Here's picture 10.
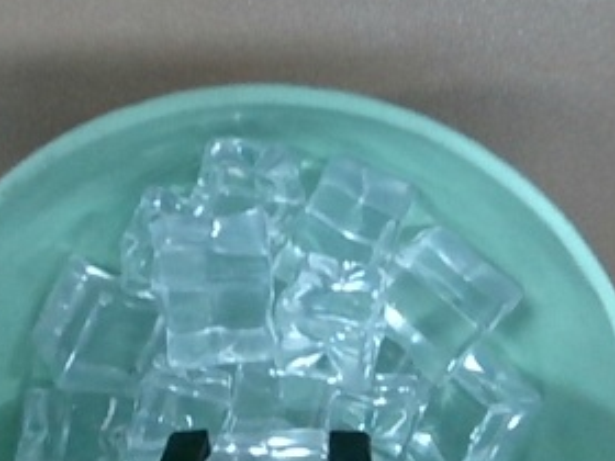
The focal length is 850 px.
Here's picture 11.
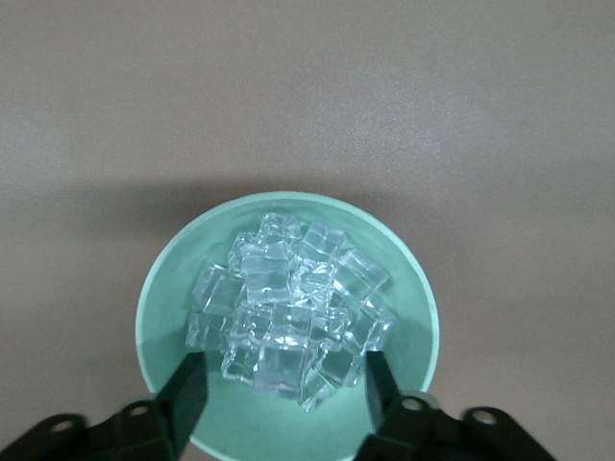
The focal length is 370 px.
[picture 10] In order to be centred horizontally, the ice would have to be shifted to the left.
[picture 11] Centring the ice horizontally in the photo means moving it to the right.
